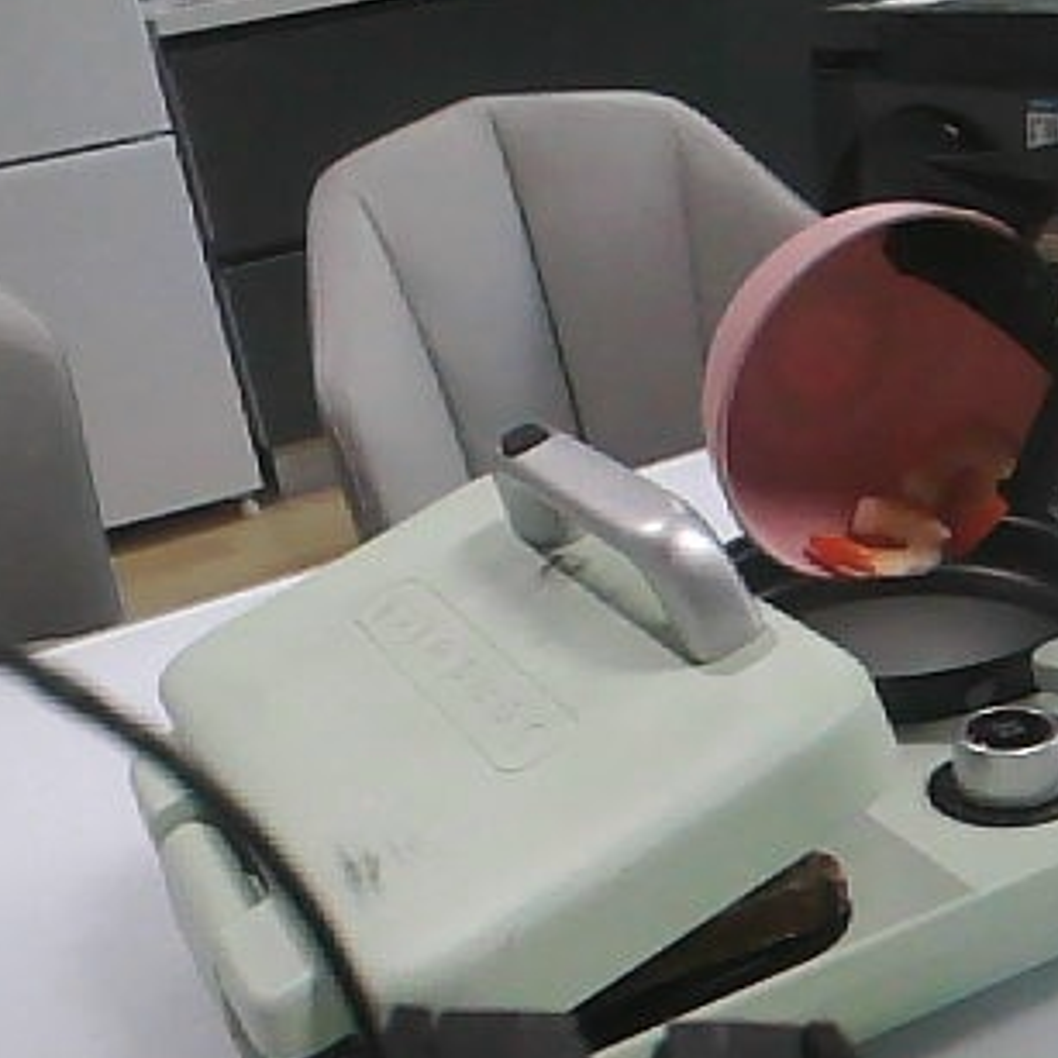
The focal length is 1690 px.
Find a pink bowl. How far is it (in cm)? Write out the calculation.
Location: (852, 380)
Endpoints: (795, 239), (932, 475)
Size in pixels = sqrt((932 - 795)^2 + (475 - 239)^2) = 273 px
True size: about 9.9 cm
Distance = focal length * true size / size in pixels = 1690 * 9.9 / 273 = 61.3 cm
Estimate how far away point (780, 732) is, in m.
0.437
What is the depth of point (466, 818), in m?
0.455
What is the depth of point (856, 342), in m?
0.597
